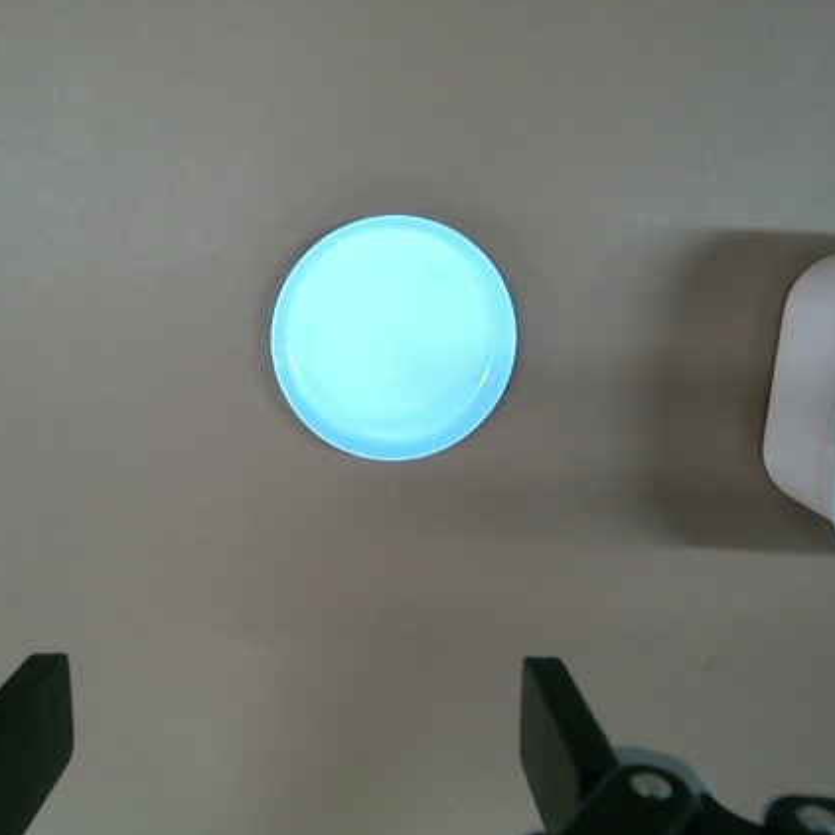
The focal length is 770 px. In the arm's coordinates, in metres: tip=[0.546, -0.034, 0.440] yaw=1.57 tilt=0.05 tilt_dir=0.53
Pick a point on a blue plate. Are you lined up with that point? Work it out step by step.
Blue plate: pixel (391, 338)
Spot straight below the gripper: (316, 417)
Offset right in the picture ≈ 0.060 m
Offset up in the picture ≈ 0.059 m
Picture right, in the arm's axes = (cos(yaw), sin(yaw)) = (cos(1.57), sin(1.57)) = (0.001, 1.000)
Picture up, in the arm's axes = (-sin(yaw), cos(yaw)) = (-1.000, 0.001)
Move = offset right × picture right + offset up × picture up = 0.060 × (0.001, 1.000) + 0.059 × (-1.000, 0.001) = (-0.059, 0.060) m
New position = tip + move = (0.546, -0.034) + (-0.059, 0.060) = (0.487, 0.026) m
Distance to move = √((-0.059)² + 0.060²) = 0.084 m
Lined up (within 0.02 m)? 0.084 ≥ 0.02, so no
